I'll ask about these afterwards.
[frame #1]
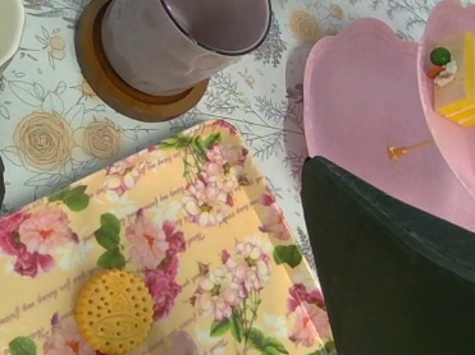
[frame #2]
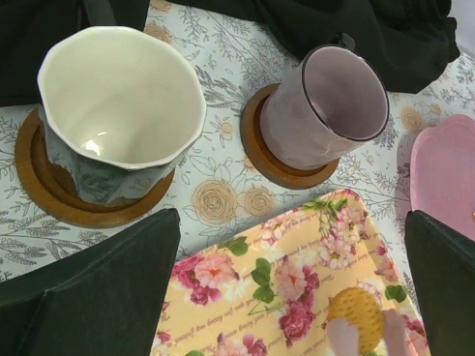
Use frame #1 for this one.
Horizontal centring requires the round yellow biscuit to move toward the right.
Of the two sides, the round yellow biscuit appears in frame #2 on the right.
